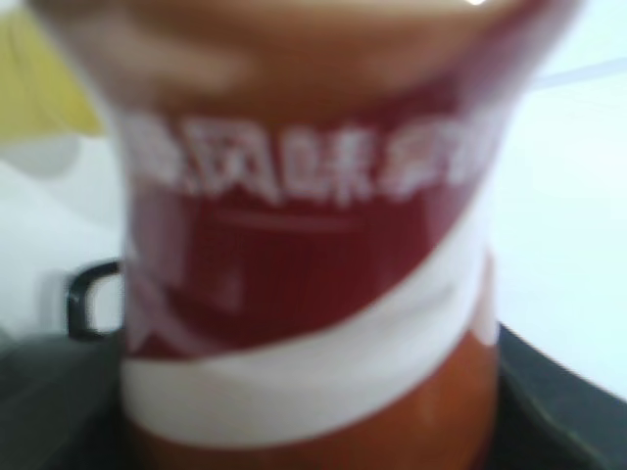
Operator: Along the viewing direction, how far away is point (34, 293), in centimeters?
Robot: around 19.4 cm
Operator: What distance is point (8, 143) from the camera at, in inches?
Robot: around 7.7 in
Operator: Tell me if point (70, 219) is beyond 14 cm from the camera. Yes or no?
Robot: yes
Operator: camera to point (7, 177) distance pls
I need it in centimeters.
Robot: around 18.7 cm
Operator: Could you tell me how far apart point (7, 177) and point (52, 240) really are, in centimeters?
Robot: around 3.4 cm
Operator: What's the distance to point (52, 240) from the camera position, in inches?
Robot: around 8.2 in
